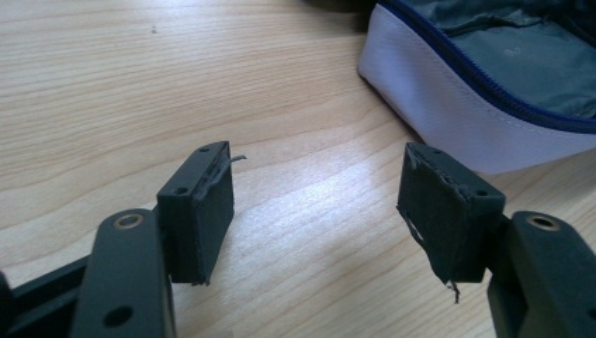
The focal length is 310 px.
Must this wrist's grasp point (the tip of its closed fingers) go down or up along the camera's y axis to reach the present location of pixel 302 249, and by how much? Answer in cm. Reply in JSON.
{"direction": "down", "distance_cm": 3.5}

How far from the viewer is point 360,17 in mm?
206

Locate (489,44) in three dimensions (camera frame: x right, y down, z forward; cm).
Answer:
(13.5, -8.8, 21.3)

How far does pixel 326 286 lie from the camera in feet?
0.362

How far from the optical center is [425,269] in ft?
0.401

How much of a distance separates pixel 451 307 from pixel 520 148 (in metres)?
0.070

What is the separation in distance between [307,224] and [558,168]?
15.4 cm

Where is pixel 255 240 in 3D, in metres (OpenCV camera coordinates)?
(-0.016, 0.026, 0.113)

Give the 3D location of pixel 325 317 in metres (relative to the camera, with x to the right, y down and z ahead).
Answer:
(0.009, 0.051, 0.105)

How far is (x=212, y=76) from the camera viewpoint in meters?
0.149

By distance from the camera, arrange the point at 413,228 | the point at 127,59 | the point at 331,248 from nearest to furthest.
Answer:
the point at 413,228 < the point at 331,248 < the point at 127,59

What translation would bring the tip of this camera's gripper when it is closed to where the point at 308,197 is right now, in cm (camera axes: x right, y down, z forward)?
(0.0, 1.7, 1.9)

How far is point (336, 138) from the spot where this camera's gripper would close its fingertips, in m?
0.042

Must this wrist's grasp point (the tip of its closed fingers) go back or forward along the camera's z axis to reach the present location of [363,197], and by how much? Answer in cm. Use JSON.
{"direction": "forward", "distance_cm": 2.5}

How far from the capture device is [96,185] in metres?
0.111

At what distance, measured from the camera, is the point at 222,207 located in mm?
90

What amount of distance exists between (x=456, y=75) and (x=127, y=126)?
13.8 centimetres

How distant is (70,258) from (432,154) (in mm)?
119

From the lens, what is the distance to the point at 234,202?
0.119 meters

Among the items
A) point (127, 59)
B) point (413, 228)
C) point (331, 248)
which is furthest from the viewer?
point (127, 59)

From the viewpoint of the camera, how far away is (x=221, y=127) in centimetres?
13.6

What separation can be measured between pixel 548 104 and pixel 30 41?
0.279 meters

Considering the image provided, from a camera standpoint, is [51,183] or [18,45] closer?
[51,183]

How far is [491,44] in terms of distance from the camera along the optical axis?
0.213m

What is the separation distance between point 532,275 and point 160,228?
79 millimetres

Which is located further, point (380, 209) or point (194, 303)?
point (380, 209)

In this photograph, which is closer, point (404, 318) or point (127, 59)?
point (404, 318)
